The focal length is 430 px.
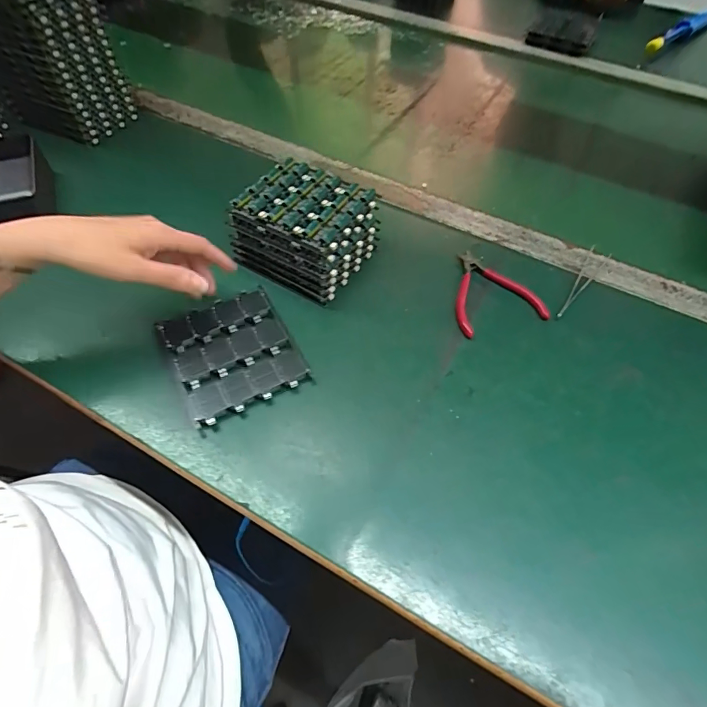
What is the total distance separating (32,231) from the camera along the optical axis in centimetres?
32.9

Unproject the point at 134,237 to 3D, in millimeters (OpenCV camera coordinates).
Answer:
(-178, -95, 349)

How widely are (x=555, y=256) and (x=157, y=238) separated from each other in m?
0.427

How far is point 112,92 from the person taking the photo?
2.031 ft

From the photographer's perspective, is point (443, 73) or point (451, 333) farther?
point (443, 73)

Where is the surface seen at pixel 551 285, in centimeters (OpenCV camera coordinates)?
(21.8, -7.5, 47.2)

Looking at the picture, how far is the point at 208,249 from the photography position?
0.389 m

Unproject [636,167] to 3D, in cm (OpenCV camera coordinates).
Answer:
(39.5, -26.0, 59.8)

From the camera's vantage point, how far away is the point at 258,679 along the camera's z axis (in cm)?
44.6

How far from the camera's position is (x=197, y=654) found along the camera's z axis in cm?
38.2

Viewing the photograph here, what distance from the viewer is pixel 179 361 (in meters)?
0.394

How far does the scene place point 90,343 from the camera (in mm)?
463

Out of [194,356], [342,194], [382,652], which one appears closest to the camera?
[194,356]

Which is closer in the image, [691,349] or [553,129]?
[691,349]

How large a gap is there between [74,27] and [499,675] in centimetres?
82.9

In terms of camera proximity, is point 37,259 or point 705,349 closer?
point 37,259

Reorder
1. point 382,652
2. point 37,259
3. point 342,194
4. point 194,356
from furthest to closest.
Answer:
point 382,652 → point 342,194 → point 194,356 → point 37,259

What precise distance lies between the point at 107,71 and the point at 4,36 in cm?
11.4

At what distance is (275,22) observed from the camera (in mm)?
890

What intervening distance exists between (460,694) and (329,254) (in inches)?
37.46

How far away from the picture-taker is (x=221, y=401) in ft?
1.202

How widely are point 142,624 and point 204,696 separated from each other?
0.342ft

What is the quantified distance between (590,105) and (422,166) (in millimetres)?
404
